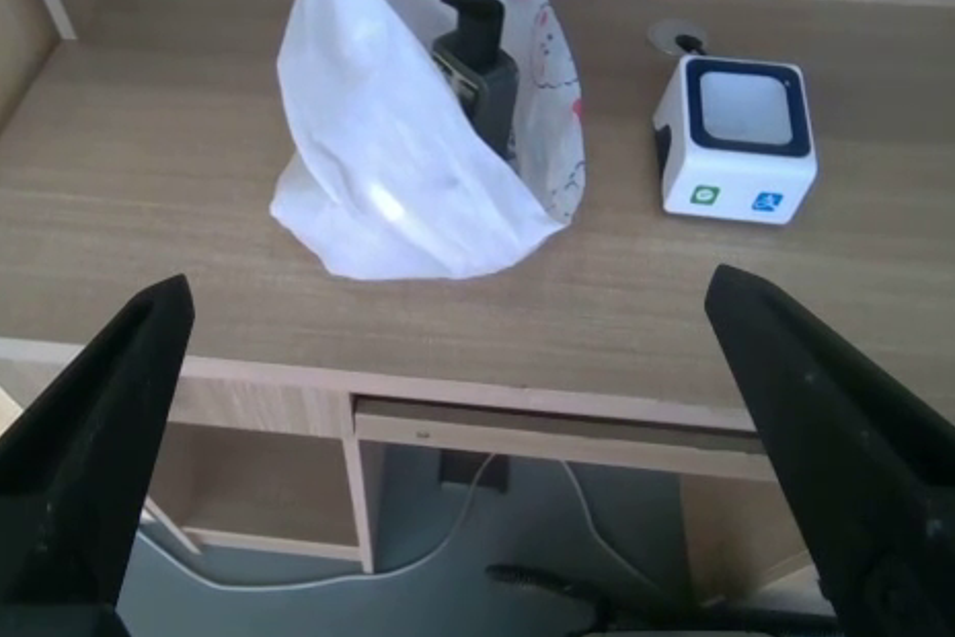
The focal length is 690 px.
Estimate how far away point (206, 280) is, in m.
0.474
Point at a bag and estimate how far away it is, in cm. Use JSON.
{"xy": [405, 200], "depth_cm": 43.1}
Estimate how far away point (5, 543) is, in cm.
7.5
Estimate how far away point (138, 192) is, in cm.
52.1
